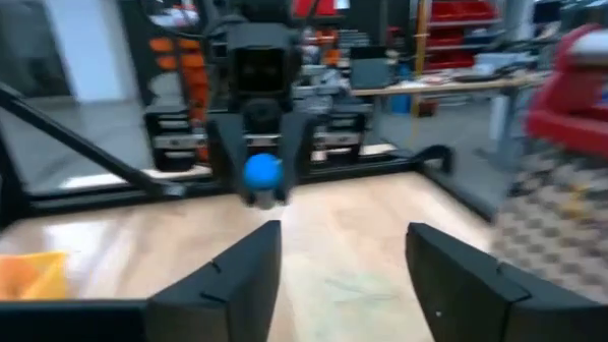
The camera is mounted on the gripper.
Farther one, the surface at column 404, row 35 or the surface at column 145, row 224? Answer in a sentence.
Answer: As for the surface at column 404, row 35 and the surface at column 145, row 224, the farther away is the surface at column 404, row 35.
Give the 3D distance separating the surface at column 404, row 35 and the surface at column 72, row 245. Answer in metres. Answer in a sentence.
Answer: The distance separating the surface at column 404, row 35 and the surface at column 72, row 245 is roughly 4.54 m.
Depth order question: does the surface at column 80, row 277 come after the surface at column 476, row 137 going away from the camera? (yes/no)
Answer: No.
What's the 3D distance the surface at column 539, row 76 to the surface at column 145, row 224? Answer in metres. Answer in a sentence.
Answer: The Euclidean distance from the surface at column 539, row 76 to the surface at column 145, row 224 measures 2.79 m.
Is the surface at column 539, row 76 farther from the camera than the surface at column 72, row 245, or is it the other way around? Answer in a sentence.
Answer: Of the surface at column 539, row 76 and the surface at column 72, row 245, the one with the larger depth is the surface at column 539, row 76.
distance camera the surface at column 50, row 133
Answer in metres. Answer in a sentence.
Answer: The surface at column 50, row 133 lies at roughly 0.52 m from the camera.
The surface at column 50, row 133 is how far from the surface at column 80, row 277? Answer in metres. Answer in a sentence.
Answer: The straight-line distance between the surface at column 80, row 277 and the surface at column 50, row 133 is 0.25 m.
